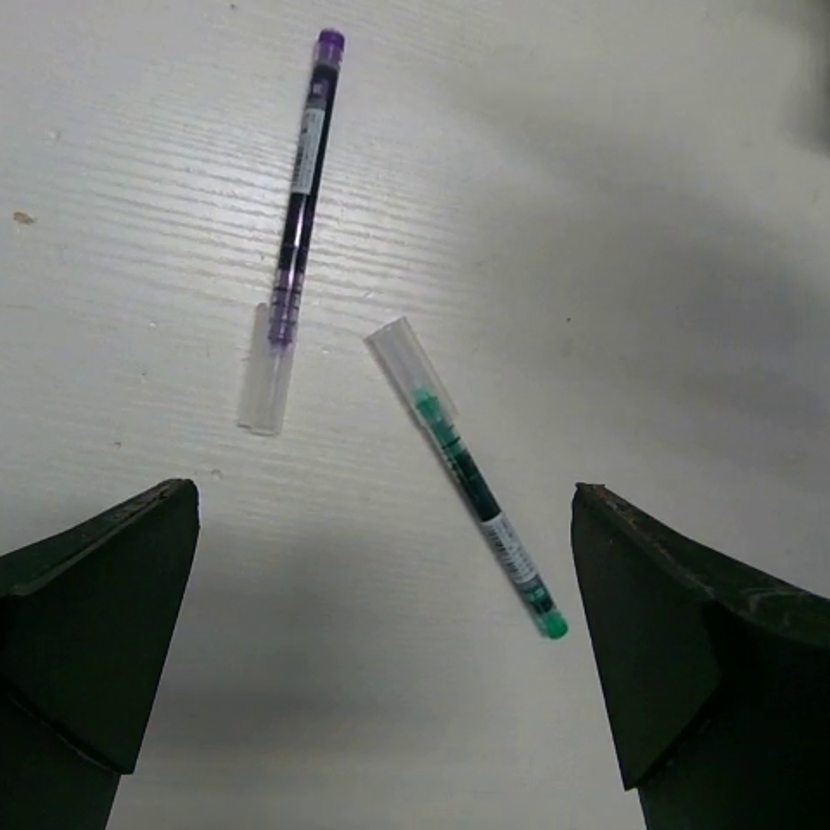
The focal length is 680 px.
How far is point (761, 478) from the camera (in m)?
0.30
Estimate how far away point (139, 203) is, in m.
0.23
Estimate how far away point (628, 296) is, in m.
0.28
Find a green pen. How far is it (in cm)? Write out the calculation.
Location: (471, 478)
Endpoints: (383, 326), (566, 632)
Span in pixels = sqrt((566 - 383)^2 + (632 - 326)^2) = 357 px
Physical span ≈ 14.1 cm
Depth = focal length * physical span / span in pixels = 680 * 14.1 / 357 = 26.9 cm
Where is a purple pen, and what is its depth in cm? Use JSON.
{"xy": [300, 223], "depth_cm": 23.5}
